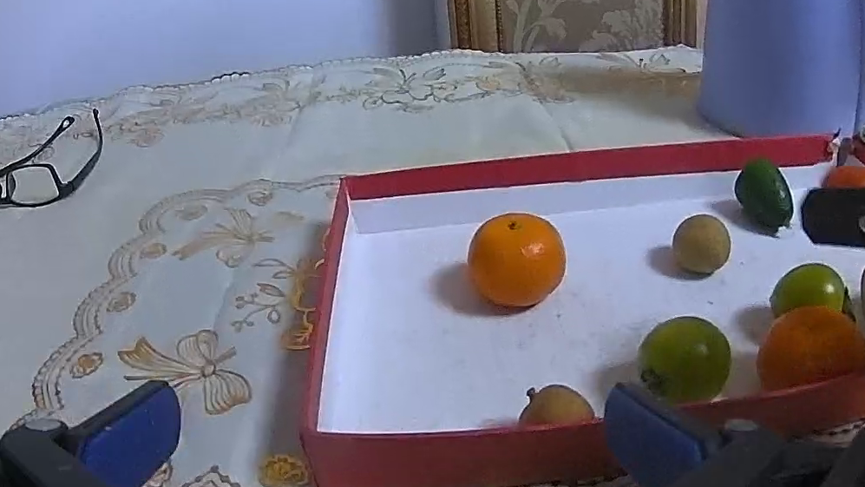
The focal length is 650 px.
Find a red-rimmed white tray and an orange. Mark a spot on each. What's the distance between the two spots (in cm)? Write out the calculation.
Red-rimmed white tray: at (422, 375), depth ~ 25.8 cm
Orange: at (514, 249), depth ~ 27.4 cm
Difference across the image ~ 6.5 cm
Depth difference = 27.4 - 25.8 = 1.6 cm
Distance = sqrt(difference across the image**2 + depth difference**2) = sqrt(6.5**2 + 1.6**2) = 6.7 cm
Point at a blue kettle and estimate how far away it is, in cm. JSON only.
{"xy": [799, 54], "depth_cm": 38.3}
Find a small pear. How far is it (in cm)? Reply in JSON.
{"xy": [558, 402], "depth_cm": 20.1}
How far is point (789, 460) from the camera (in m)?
0.08
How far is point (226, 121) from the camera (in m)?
0.58
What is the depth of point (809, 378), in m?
0.19
